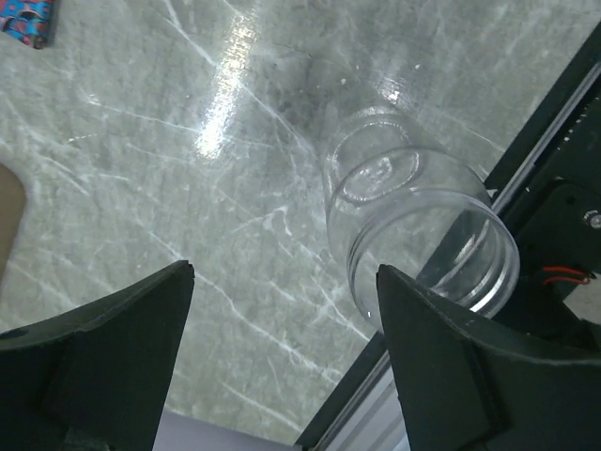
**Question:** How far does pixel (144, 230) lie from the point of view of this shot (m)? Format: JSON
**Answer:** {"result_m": 0.275}

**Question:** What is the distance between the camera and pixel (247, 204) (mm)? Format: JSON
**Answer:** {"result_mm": 263}

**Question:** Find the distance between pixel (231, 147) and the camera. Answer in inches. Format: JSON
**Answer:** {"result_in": 9.6}

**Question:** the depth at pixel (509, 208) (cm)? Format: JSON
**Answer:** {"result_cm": 26.0}

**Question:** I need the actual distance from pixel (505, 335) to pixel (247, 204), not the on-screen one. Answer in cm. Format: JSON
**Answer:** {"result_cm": 20.6}

